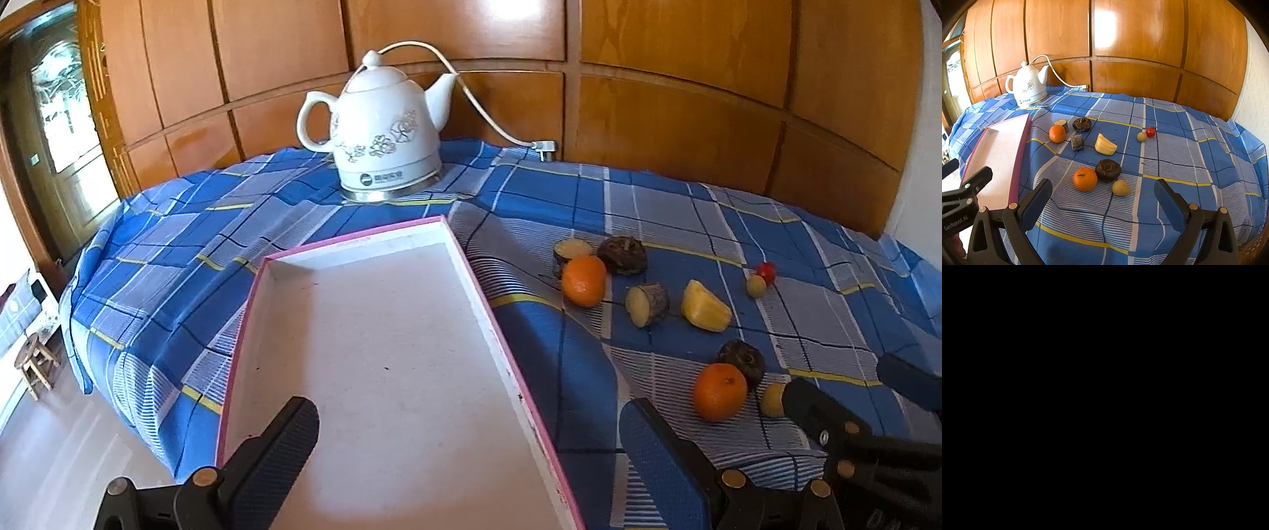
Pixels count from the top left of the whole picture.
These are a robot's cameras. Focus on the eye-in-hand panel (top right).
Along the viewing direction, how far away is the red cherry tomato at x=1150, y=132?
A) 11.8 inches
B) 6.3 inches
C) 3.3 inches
A
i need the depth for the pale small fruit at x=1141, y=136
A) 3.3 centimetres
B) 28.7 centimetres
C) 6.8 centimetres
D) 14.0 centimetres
B
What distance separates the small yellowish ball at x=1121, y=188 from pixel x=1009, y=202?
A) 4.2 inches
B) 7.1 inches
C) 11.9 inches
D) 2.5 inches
B
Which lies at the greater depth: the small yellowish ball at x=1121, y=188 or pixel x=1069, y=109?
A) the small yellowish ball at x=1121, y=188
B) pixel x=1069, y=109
B
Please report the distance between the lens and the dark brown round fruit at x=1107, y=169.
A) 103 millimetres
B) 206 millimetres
B
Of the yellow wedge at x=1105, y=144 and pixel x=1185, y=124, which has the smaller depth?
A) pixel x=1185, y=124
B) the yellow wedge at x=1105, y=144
B
